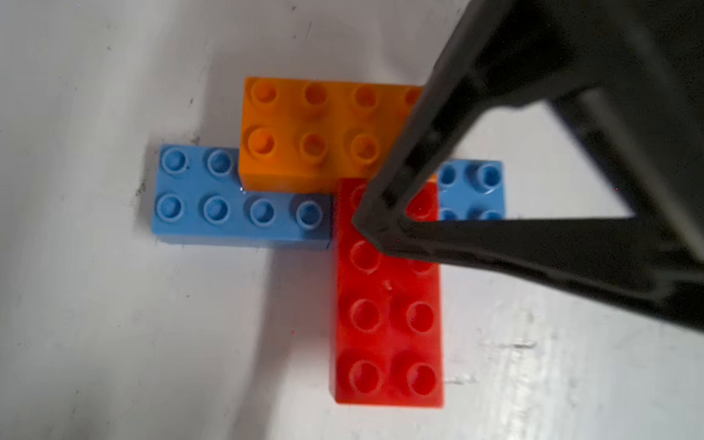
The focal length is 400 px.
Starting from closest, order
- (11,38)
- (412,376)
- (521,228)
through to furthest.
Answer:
(521,228), (412,376), (11,38)

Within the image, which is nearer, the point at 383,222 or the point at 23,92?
the point at 383,222

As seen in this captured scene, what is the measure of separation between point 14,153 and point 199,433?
0.129 meters

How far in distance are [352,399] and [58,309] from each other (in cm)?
11.6

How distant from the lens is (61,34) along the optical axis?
16.5 cm

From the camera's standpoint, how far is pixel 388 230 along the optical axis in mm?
109

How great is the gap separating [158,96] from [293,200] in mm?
79

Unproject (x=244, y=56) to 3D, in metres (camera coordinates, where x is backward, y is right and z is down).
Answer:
(-0.175, -0.048, -0.067)

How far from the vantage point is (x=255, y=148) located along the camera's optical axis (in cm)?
12.6

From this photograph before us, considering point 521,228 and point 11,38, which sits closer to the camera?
point 521,228

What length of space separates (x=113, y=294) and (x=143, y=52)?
9.8 cm

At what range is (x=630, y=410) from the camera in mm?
168

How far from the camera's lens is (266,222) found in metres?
0.138

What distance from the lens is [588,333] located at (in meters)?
0.172

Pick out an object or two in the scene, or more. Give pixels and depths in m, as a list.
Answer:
- red brick [388,310]: 0.122 m
- orange brick [317,134]: 0.128 m

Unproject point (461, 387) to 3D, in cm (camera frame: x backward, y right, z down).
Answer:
(-15.9, 4.0, 6.0)

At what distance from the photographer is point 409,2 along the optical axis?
0.194 metres

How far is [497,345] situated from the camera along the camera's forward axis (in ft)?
0.540
